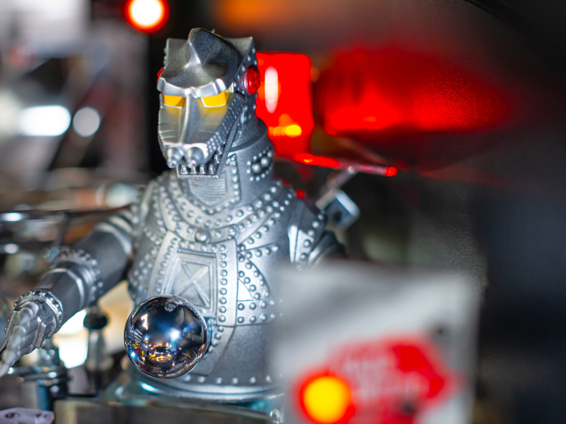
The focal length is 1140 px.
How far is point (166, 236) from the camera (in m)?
0.333
